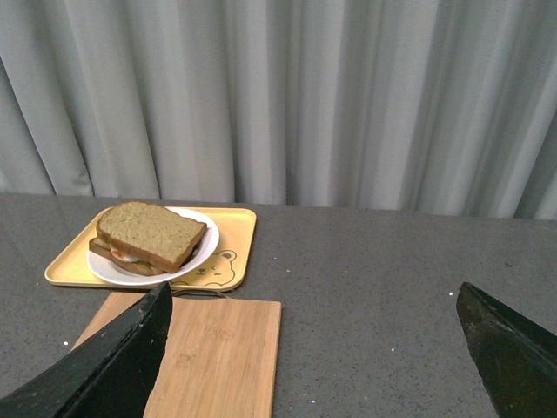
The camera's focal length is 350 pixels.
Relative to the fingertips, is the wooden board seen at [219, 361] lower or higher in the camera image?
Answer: In the camera image, the wooden board seen at [219, 361] appears lower than the fingertips.
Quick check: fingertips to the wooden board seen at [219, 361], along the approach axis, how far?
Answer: Approximately 17.4 cm.
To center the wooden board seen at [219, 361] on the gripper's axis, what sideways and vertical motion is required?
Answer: Move the gripper 7.4 cm left and 26.6 cm down.
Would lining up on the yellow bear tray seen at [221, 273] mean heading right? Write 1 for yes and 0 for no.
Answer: 0
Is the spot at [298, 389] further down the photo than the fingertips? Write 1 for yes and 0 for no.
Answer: 1.
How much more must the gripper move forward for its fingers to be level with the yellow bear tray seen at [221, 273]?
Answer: 33.9 cm in the pointing direction.
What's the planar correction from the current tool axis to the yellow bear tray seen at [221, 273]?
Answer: You'd move 9.7 cm left and 27.7 cm down.
